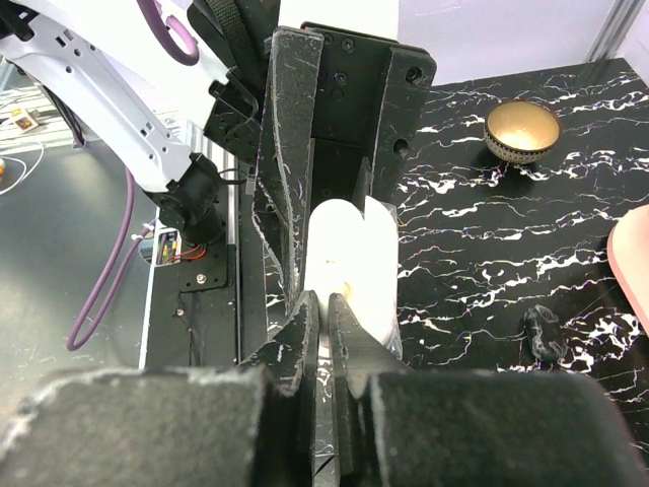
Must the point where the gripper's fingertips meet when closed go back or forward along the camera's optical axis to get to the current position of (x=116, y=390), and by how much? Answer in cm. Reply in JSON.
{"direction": "back", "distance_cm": 11.6}

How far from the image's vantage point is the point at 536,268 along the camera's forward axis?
0.54 meters

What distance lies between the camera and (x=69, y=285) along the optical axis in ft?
1.93

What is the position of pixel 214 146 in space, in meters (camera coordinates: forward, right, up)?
(0.706, -0.203, 0.180)

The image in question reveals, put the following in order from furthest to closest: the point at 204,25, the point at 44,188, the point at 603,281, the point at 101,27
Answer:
1. the point at 44,188
2. the point at 603,281
3. the point at 101,27
4. the point at 204,25

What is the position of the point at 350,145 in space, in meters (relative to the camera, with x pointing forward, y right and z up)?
(0.208, 0.011, 0.053)

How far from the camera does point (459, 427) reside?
0.101 feet

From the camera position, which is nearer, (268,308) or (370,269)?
(370,269)

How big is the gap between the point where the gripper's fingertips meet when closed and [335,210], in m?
0.04

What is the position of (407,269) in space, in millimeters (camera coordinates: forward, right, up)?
(557, 110, -30)

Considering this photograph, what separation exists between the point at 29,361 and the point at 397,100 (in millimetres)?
603

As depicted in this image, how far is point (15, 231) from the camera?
25.63 inches

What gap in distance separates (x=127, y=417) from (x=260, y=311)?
1.719ft

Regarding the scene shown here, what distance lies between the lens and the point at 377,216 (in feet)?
0.53

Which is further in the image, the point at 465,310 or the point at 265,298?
the point at 265,298

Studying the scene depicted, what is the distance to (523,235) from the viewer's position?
0.57 metres

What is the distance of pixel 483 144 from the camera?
0.66 meters

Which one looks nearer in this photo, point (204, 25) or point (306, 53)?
point (306, 53)

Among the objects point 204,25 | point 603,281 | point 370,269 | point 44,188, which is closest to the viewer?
point 370,269

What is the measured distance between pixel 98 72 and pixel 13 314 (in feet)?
1.32

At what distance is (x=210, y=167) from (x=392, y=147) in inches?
15.02

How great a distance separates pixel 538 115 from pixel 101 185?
0.73 metres

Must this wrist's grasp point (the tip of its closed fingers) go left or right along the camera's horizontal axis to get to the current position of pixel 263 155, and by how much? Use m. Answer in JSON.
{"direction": "left", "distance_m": 0.032}

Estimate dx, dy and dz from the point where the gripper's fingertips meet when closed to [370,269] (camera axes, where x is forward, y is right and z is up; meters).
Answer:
(0.007, 0.018, 0.011)

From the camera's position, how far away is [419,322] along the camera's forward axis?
517mm

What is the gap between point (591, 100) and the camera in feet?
2.28

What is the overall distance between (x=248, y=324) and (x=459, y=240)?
320 millimetres
